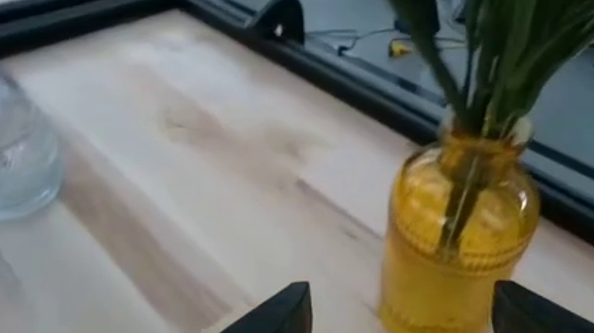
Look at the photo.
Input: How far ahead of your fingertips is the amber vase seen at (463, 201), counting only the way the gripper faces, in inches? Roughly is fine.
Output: 3 inches
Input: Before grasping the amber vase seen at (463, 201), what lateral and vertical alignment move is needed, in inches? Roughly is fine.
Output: right by 1 inch / up by 0 inches
